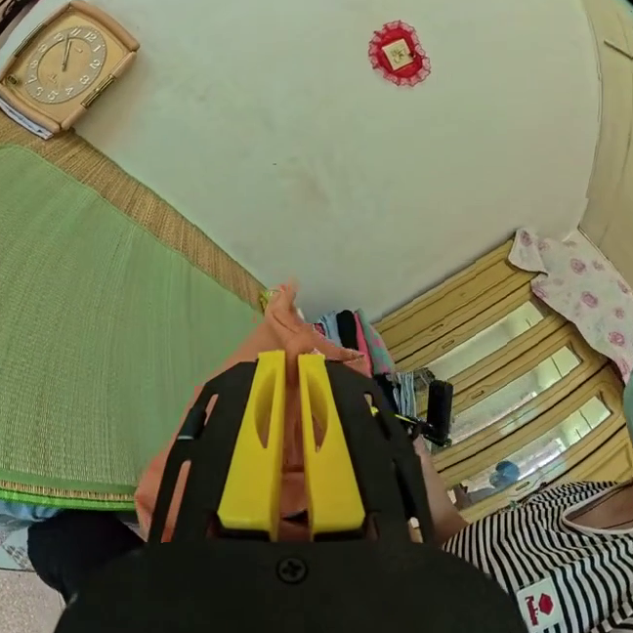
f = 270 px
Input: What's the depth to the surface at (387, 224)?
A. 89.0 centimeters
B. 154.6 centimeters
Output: B.
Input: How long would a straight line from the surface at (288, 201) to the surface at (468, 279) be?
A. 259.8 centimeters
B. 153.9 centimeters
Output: B.
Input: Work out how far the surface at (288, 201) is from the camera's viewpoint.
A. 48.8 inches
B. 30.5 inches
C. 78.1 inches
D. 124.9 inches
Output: A.
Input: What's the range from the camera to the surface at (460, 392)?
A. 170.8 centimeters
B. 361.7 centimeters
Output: A.
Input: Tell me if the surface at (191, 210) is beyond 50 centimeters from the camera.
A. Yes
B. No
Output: A.
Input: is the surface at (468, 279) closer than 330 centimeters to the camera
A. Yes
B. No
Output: A.
